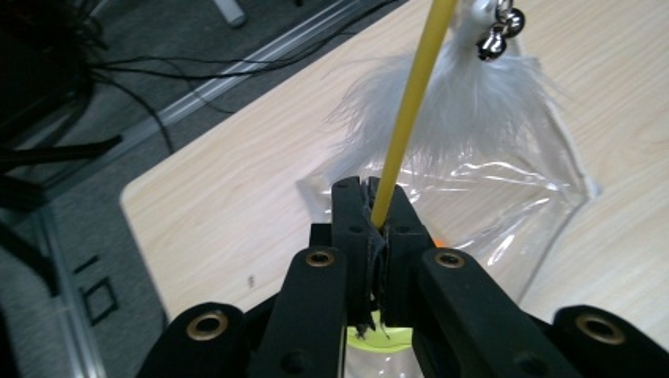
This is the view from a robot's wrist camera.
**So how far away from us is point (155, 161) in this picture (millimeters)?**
1249 millimeters

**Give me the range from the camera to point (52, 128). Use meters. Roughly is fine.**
1.36 meters

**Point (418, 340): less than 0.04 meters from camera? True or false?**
False

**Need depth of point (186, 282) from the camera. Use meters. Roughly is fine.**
0.44 meters

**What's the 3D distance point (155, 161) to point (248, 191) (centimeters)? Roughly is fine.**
96 centimeters

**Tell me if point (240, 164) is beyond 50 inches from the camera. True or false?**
False

